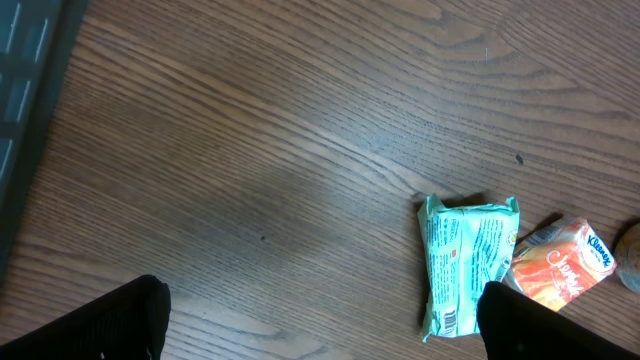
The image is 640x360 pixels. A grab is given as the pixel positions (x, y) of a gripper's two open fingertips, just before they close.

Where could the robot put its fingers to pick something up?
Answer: [[396, 293], [483, 291]]

